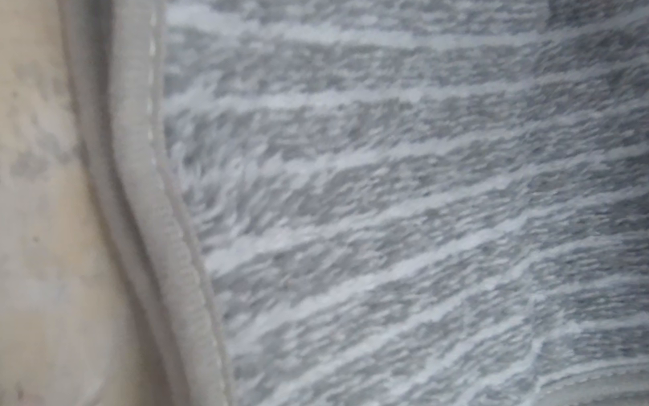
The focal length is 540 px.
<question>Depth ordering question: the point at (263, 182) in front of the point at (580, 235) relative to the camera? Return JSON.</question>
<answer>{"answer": true}</answer>
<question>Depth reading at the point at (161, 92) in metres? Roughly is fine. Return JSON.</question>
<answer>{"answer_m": 0.08}</answer>
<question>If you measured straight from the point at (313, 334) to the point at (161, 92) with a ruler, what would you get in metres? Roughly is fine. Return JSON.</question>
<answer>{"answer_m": 0.05}</answer>
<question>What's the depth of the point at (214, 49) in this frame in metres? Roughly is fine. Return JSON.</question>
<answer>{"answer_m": 0.08}</answer>
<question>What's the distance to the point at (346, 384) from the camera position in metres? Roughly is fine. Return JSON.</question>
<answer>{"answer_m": 0.10}</answer>
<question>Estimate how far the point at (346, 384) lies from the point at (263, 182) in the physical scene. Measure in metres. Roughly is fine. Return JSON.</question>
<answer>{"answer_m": 0.04}</answer>
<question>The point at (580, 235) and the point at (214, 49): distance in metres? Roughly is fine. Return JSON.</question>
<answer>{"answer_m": 0.13}</answer>
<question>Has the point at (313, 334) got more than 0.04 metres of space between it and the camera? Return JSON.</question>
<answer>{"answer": true}</answer>
